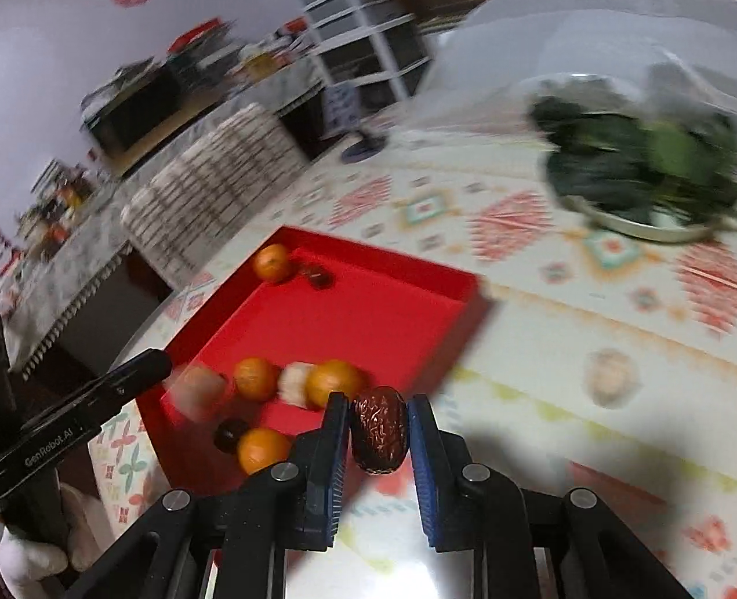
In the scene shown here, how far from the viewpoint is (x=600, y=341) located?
183mm

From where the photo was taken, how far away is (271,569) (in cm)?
4.8

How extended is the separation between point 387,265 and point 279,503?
0.224 meters

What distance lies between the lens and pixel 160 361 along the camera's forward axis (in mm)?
193

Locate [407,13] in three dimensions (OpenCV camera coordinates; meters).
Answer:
(0.161, -1.226, 1.152)

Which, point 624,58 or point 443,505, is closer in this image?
point 443,505

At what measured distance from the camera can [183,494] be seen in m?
0.064

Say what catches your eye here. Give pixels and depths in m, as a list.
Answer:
- red date [379, 437]: 0.109 m

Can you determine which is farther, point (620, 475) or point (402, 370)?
point (402, 370)

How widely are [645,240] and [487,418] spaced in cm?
18.8

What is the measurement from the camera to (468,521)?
0.066 meters

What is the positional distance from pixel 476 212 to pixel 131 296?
5.501ft

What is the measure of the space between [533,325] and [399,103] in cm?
57.7

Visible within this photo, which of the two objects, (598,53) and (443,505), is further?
(598,53)

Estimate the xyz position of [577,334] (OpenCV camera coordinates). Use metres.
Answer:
(0.130, 0.021, 0.193)

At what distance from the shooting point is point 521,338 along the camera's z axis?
20.9 cm

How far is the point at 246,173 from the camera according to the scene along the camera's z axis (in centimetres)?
68.0

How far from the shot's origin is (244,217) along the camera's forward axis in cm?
69.5
